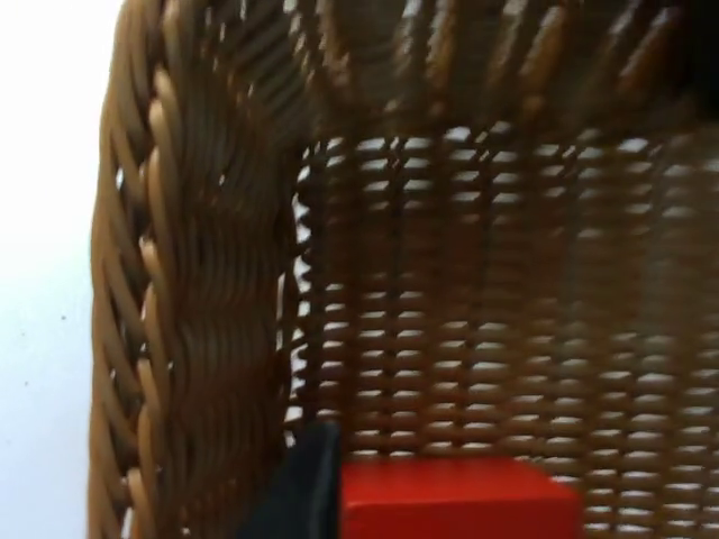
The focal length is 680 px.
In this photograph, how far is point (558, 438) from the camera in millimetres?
211

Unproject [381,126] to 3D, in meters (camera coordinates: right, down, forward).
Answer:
(0.007, -0.050, 0.210)

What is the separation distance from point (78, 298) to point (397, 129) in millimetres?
133

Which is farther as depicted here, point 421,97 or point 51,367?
point 51,367

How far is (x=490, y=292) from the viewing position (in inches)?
8.34

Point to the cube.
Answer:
(449, 499)

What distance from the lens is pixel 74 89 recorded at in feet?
0.911

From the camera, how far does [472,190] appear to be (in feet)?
0.690

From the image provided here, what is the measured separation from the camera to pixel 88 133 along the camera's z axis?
27.4 centimetres

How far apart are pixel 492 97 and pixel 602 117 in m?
0.035

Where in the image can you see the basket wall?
(192, 282)

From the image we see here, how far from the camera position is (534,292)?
0.694 ft

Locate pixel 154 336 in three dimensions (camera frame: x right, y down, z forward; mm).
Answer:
(-39, 9, 130)

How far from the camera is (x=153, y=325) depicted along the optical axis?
0.130 metres

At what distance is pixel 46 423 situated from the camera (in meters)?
0.235

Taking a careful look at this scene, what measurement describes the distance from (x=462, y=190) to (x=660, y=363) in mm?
80
